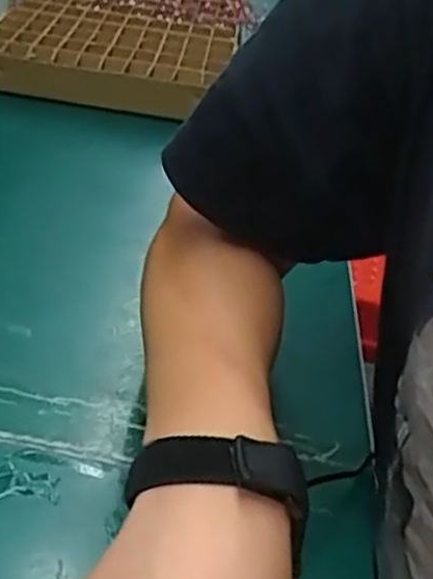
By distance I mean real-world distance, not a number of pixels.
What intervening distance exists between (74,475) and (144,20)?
68.3 cm

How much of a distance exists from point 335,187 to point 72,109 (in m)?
0.521

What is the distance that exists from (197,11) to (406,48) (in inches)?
29.52

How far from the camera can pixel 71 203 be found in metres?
0.706

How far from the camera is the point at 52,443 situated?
0.436 metres

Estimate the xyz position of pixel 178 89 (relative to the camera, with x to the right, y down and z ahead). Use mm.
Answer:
(-42, -213, 788)

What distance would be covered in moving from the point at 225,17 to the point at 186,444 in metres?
0.804

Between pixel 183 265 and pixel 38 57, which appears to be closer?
pixel 183 265

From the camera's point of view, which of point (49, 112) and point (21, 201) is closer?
point (21, 201)

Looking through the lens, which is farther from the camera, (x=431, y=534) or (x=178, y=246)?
(x=178, y=246)

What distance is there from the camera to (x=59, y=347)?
0.500 m

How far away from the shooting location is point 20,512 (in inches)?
15.71

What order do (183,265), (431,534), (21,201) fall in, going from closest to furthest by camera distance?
(431,534)
(183,265)
(21,201)

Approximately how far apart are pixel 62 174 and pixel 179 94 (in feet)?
0.536

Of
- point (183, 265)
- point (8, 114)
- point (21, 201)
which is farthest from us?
point (8, 114)

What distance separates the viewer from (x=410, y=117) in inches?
11.83

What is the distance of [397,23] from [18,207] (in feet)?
1.566

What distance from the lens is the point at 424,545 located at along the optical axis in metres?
0.309

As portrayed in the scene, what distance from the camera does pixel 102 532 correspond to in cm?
39.6

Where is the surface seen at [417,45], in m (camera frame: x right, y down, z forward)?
(0.076, -0.093, 0.290)

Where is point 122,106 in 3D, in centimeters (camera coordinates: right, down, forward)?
(-10.3, -19.9, 79.6)

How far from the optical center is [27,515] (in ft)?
1.306

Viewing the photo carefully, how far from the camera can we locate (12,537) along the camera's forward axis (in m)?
0.387
